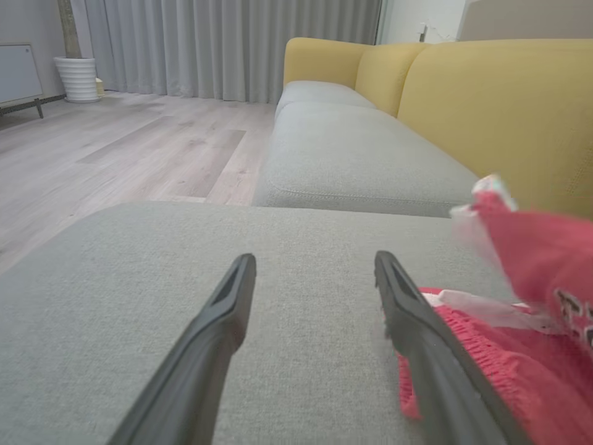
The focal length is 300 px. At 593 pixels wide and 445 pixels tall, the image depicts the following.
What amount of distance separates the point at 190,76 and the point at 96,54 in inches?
40.43

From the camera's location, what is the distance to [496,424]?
49 mm

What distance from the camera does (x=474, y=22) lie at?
145.1cm

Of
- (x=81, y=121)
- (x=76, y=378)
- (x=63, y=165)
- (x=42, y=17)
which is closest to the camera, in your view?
(x=76, y=378)

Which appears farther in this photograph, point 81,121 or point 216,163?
point 81,121

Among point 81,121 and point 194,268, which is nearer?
point 194,268

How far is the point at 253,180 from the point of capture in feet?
5.005

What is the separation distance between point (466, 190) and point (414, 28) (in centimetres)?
211.5

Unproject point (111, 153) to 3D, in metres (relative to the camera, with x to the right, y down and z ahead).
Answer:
(-1.020, -0.380, 1.719)

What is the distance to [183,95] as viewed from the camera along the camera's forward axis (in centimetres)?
361.7

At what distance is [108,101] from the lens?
9.935ft

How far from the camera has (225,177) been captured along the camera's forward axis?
5.001 ft

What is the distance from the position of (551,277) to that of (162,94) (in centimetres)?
411.8

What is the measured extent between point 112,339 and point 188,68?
387.6 cm

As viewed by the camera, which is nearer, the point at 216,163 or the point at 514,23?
the point at 514,23

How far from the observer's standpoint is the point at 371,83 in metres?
2.064

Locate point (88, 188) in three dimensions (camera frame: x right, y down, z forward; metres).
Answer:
(-0.879, -0.142, 1.312)

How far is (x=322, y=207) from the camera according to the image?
60.2cm

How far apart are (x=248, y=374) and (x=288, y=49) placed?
9.527 ft

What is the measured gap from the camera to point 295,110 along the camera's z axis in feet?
4.141

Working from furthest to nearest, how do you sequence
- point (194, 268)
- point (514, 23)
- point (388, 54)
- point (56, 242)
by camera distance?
point (388, 54) → point (514, 23) → point (56, 242) → point (194, 268)

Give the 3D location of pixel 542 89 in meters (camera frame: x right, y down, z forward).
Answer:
(0.540, -0.293, 0.628)

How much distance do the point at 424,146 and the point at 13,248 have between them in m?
1.272
